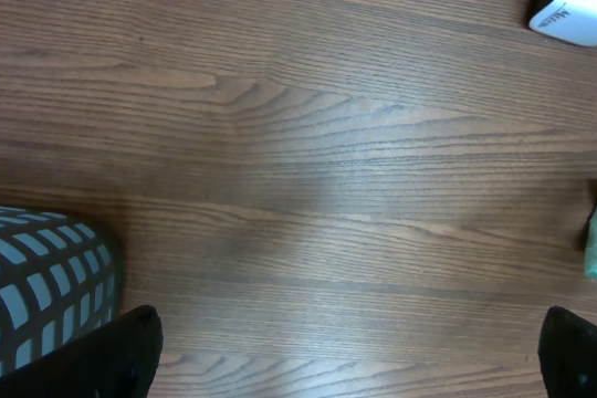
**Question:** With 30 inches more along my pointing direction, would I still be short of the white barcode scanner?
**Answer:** No

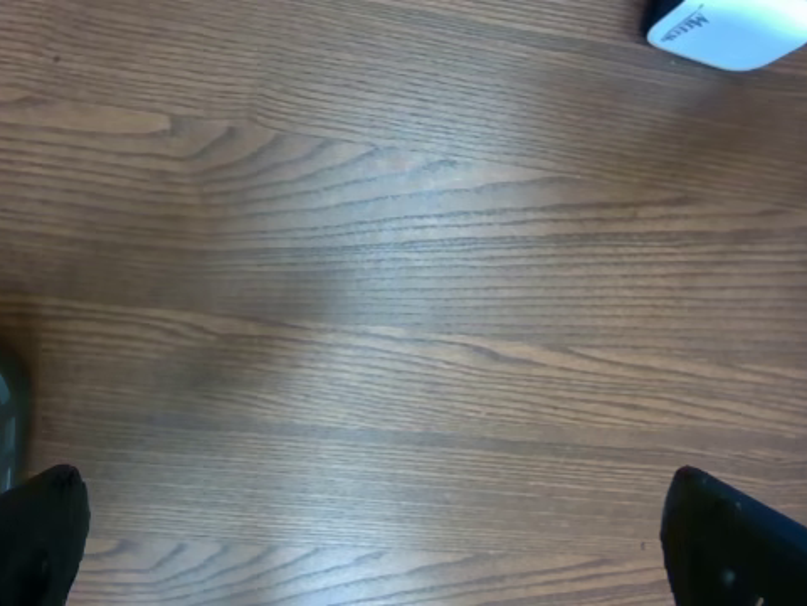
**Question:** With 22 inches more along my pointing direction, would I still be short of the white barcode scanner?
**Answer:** No

